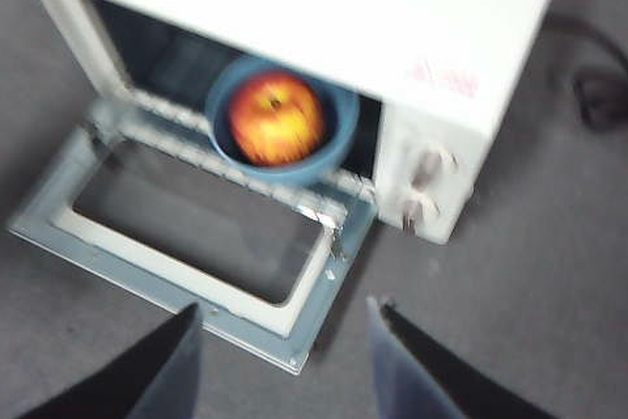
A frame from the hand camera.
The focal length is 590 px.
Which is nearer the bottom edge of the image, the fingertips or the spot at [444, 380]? the spot at [444, 380]
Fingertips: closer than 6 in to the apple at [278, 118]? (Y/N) N
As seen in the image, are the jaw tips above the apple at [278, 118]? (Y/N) N
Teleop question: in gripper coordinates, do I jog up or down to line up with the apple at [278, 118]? down
